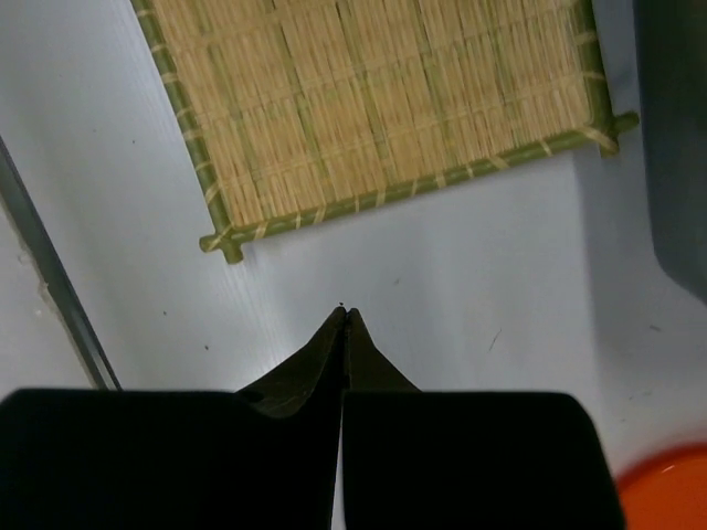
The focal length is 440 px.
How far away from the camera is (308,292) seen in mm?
263

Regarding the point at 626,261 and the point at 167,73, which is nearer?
the point at 167,73

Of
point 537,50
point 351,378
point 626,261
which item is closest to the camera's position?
point 351,378

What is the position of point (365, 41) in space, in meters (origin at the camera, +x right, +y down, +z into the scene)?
(0.001, -0.112, 0.219)

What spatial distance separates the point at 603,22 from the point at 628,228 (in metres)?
0.109

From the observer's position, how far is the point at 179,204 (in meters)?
0.250

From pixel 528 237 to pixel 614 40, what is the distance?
4.26 inches

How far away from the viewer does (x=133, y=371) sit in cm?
28.6

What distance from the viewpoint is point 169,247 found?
0.847 feet

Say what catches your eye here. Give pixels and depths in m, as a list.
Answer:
- mat (376, 110): 0.229 m

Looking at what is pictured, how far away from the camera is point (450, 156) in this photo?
23.4cm

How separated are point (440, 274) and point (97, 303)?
0.214 m

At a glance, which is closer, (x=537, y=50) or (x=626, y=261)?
(x=537, y=50)

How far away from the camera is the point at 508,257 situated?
0.253 metres

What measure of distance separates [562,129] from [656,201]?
0.071 m

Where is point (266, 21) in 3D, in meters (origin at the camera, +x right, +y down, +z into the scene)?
(-0.049, -0.122, 0.218)

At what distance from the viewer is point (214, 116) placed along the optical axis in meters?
0.231

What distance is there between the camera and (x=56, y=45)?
22.7cm
